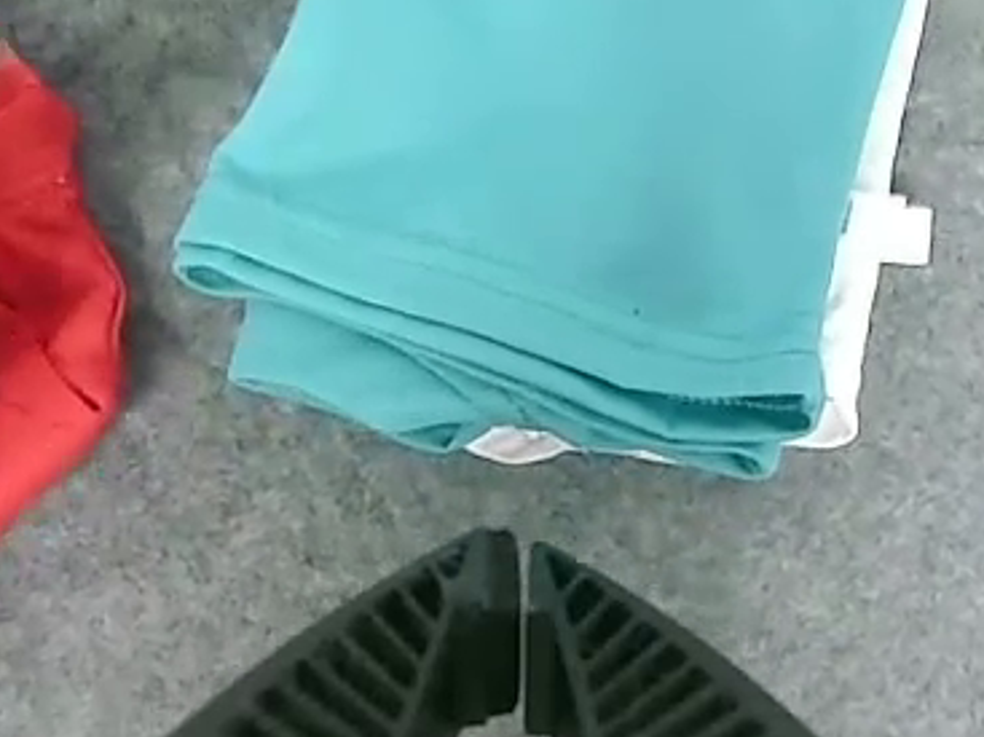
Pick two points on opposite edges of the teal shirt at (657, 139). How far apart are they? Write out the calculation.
Real size ≈ 16.0 cm
Endpoints: (295, 10), (932, 237)
Size in the image = sqrt((932 - 295)^2 + (237 - 10)^2) = 676 px
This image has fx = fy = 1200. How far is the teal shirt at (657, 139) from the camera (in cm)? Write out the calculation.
Distance from the camera = focal length * real size / size in the image = 1200 * 16.0 / 676 = 28.4 cm
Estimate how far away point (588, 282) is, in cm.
26.9
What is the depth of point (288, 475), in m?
0.294
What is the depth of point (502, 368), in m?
0.255
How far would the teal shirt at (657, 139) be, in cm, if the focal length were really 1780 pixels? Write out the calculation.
Distance from the camera = focal length * real size / size in the image = 1780 * 16.0 / 676 = 42.1 cm
